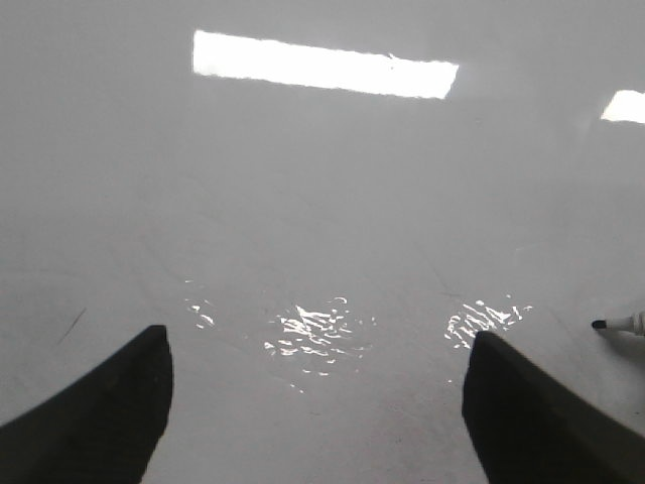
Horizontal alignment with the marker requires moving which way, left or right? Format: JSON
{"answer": "right"}
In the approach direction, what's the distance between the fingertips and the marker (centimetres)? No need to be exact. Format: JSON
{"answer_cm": 17}
